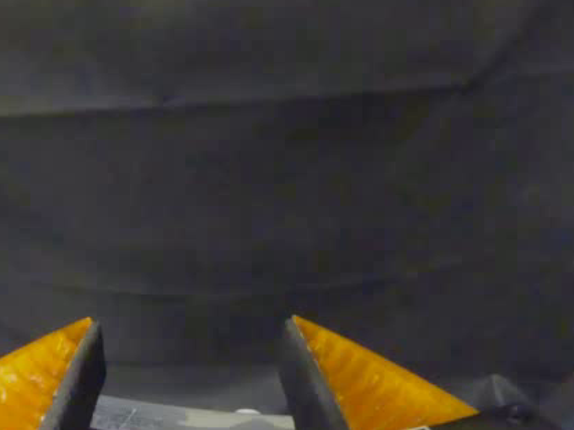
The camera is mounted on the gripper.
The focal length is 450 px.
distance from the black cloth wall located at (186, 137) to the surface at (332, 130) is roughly 13.0 centimetres
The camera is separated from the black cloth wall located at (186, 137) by 37.7 centimetres.
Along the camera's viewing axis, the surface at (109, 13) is 29.7 centimetres out.
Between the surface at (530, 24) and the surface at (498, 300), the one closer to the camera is the surface at (530, 24).
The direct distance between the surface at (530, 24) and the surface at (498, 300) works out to 39.0 centimetres.
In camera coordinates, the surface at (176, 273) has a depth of 47.2 centimetres.
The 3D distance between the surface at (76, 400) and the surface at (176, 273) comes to 37.2 centimetres.
